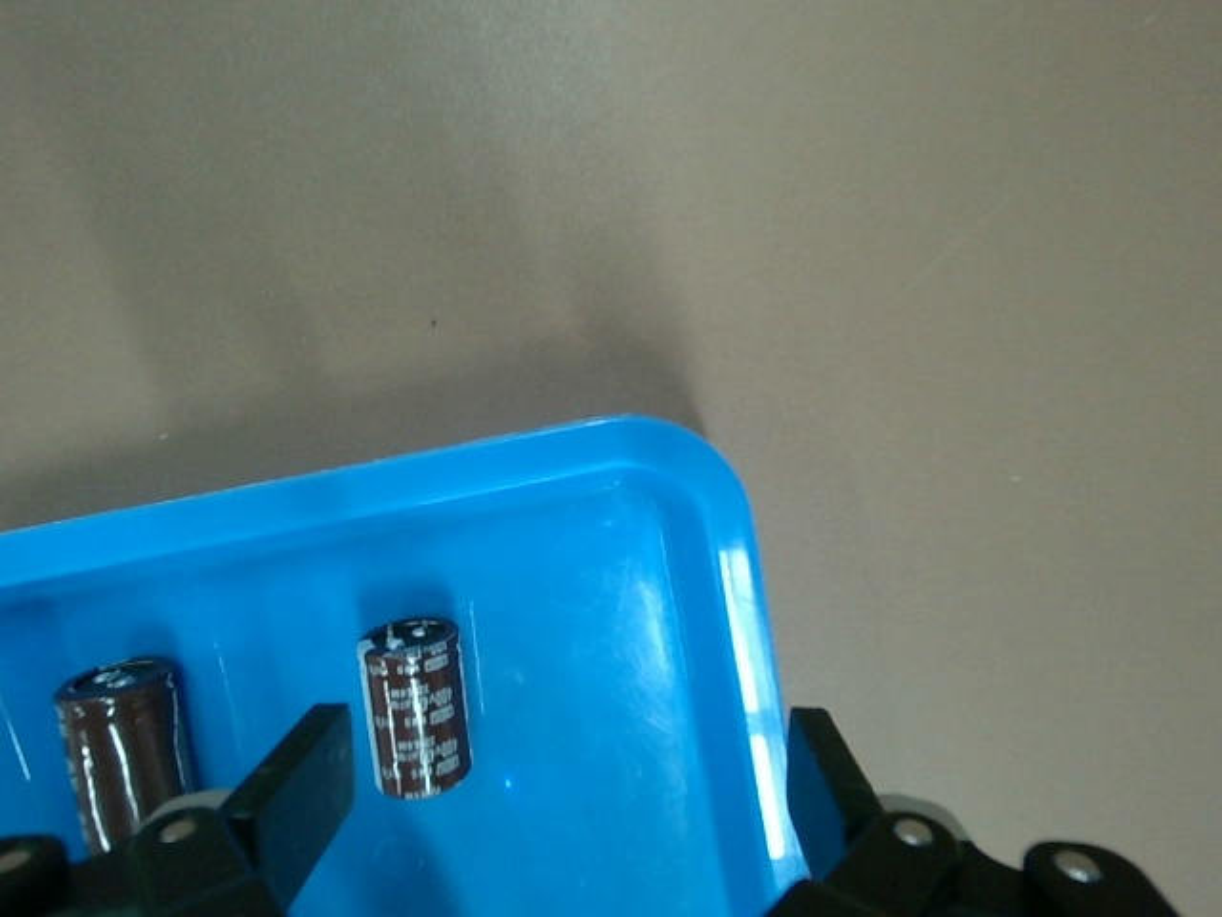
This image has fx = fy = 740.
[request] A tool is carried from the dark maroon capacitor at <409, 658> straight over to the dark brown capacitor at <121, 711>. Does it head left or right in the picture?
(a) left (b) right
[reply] (a) left
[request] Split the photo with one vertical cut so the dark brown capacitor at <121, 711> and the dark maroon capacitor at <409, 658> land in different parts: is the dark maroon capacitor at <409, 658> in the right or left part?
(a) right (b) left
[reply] (a) right
